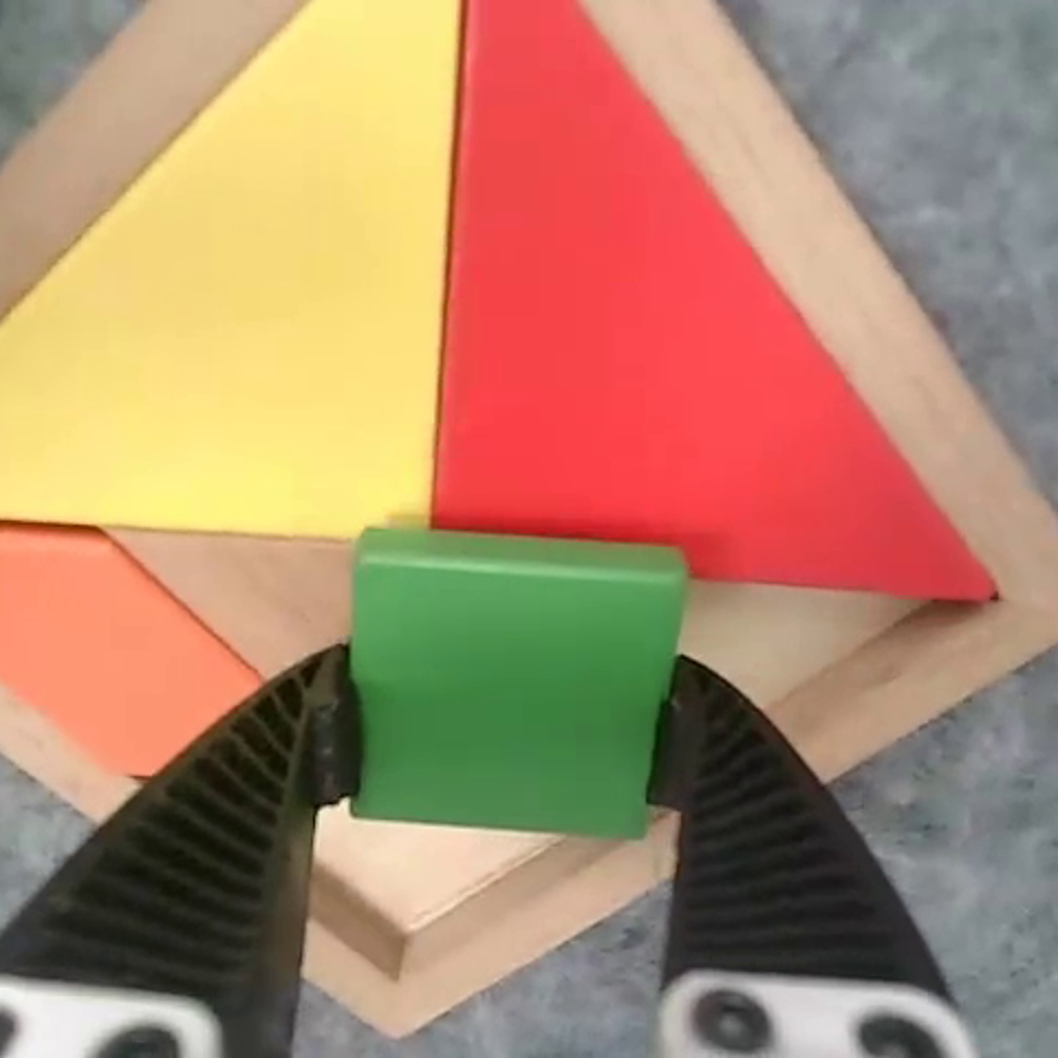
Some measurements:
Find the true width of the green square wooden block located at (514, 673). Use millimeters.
40 millimeters.
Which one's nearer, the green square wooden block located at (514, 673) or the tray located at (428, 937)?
The green square wooden block.
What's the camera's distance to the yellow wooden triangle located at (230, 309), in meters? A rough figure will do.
0.12 meters.
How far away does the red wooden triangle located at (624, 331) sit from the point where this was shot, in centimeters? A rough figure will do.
12 centimeters.
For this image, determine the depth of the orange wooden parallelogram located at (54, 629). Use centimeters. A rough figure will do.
14 centimeters.
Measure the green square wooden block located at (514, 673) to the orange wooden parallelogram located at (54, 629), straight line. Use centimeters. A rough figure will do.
6 centimeters.
